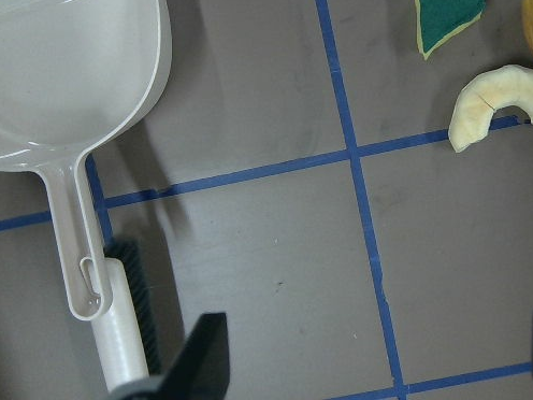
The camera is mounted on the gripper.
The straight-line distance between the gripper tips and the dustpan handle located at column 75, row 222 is 12.9 in.
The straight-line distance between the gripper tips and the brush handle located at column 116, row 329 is 13.6 in.
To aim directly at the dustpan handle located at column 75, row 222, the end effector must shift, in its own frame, down.
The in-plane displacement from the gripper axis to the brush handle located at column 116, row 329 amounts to 8.1 in to the left and 5.0 in down.
